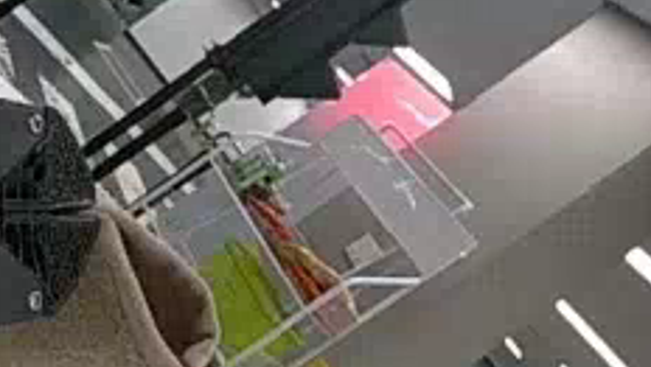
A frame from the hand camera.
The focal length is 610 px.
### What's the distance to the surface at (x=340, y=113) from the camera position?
The surface at (x=340, y=113) is at a depth of 3.05 m.

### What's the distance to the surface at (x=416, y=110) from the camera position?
The surface at (x=416, y=110) is at a depth of 3.02 m.

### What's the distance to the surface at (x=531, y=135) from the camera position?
The surface at (x=531, y=135) is at a depth of 2.53 m.

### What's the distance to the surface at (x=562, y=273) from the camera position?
The surface at (x=562, y=273) is at a depth of 2.69 m.

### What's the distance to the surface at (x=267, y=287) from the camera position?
The surface at (x=267, y=287) is at a depth of 1.79 m.

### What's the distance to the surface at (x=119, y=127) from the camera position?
The surface at (x=119, y=127) is at a depth of 2.29 m.

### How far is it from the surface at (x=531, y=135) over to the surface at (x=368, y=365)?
Measured point to point, the surface at (x=531, y=135) and the surface at (x=368, y=365) are 1.14 m apart.

